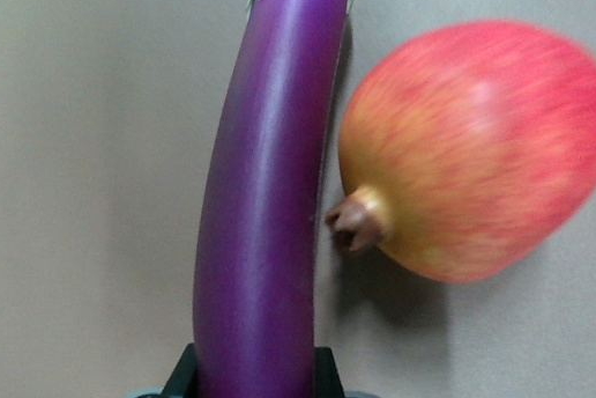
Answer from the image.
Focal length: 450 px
the red fruit - width - 7 centimeters.
camera range to the red fruit - 10 centimeters.
the eggplant distance to camera - 12 centimeters.
